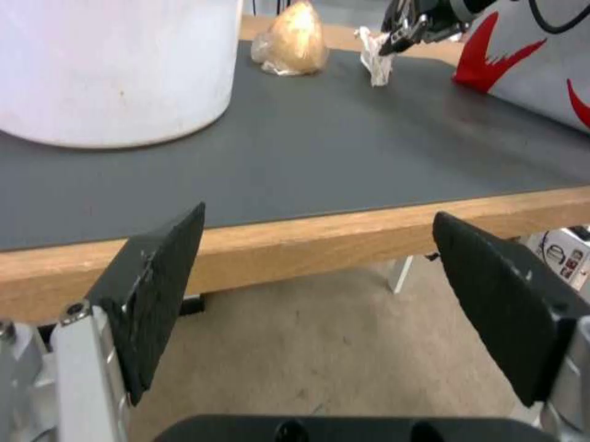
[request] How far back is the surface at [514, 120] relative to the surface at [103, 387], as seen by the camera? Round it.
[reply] 33 cm
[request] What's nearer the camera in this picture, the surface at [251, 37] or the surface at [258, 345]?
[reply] the surface at [251, 37]
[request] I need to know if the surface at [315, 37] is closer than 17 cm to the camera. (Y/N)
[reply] N
